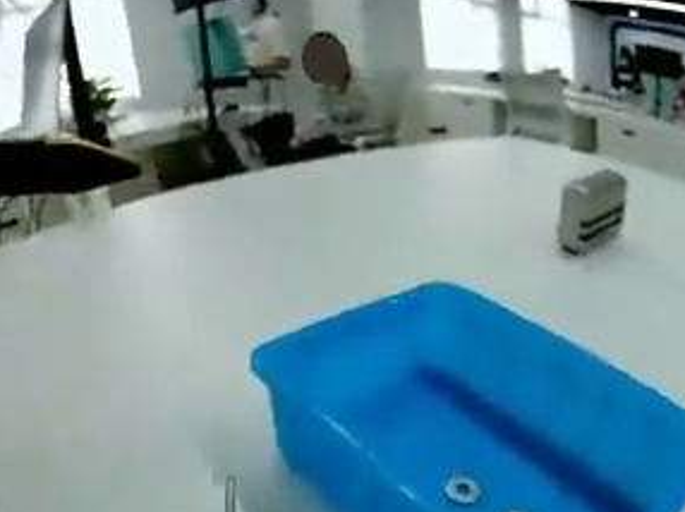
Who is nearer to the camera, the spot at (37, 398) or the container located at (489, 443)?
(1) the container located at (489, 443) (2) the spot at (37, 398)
(1)
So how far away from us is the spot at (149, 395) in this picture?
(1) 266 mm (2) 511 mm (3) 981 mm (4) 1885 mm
(1)
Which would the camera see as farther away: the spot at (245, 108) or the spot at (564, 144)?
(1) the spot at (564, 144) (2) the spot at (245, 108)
(1)
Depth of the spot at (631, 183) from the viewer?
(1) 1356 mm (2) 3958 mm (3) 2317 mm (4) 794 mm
(4)
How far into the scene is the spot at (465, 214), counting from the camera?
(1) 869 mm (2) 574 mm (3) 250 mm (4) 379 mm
(2)
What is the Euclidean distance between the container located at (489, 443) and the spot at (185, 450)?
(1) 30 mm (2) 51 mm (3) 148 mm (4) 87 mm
(3)
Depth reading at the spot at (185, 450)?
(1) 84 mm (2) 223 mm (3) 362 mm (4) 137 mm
(2)
